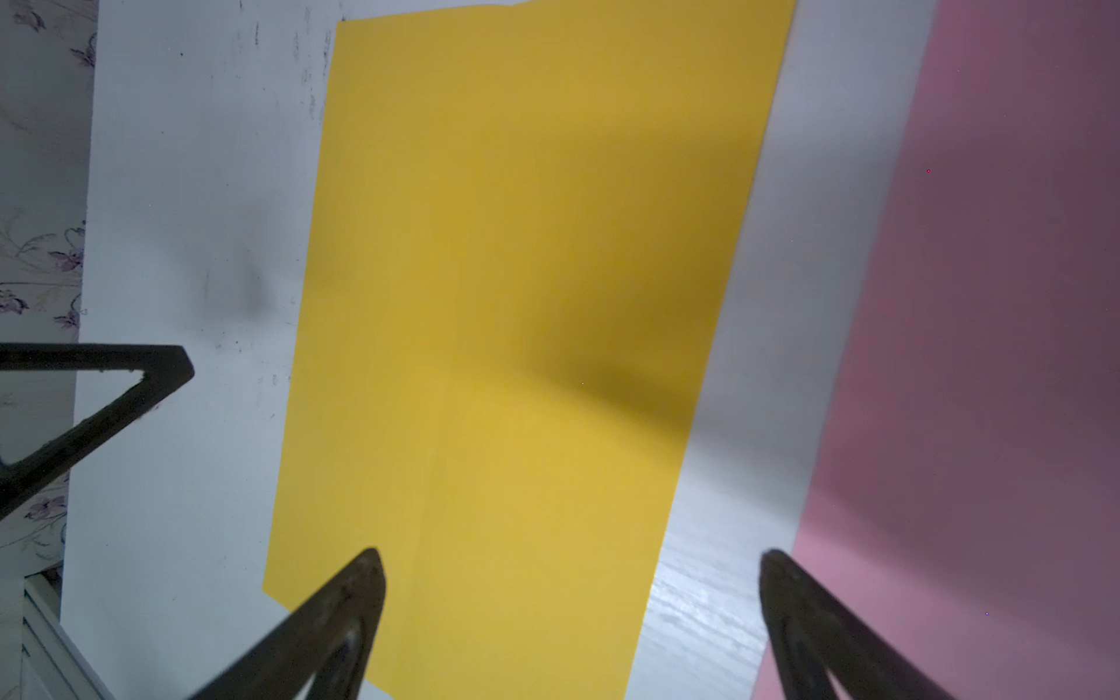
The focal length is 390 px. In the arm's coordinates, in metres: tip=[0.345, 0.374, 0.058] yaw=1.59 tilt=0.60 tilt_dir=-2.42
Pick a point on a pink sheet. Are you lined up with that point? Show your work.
Pink sheet: pixel (958, 533)
Going straight down, the gripper lands at: (625, 494)
Gap right in the picture ≈ 0.093 m
Gap up in the picture ≈ 0.004 m
Picture right, in the arm's axes = (cos(yaw), sin(yaw)) = (cos(1.59), sin(1.59)) = (-0.019, 1.000)
Picture up, in the arm's axes = (-sin(yaw), cos(yaw)) = (-1.000, -0.019)
Move = gap right × picture right + gap up × picture up = 0.093 × (-0.019, 1.000) + 0.004 × (-1.000, -0.019) = (-0.006, 0.093) m
Goal = tip + move = (0.345, 0.374) + (-0.006, 0.093) = (0.339, 0.467) m
Distance to move = √((-0.006)² + 0.093²) = 0.093 m
Lined up (within 0.02 m)? 0.093 ≥ 0.02, so no
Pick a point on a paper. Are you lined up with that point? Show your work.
Paper: pixel (542, 139)
Going straight down, the gripper lands at: (625, 494)
Gap right in the picture ≈ -0.036 m
Gap up in the picture ≈ 0.127 m
Picture right, in the arm's axes = (cos(yaw), sin(yaw)) = (cos(1.59), sin(1.59)) = (-0.019, 1.000)
Picture up, in the arm's axes = (-sin(yaw), cos(yaw)) = (-1.000, -0.019)
Move = gap right × picture right + gap up × picture up = -0.036 × (-0.019, 1.000) + 0.127 × (-1.000, -0.019) = (-0.126, -0.038) m
Goal = tip + move = (0.345, 0.374) + (-0.126, -0.038) = (0.219, 0.336) m
Distance to move = √((-0.126)² + (-0.038)²) = 0.132 m
Lined up (within 0.02 m)? 0.132 ≥ 0.02, so no
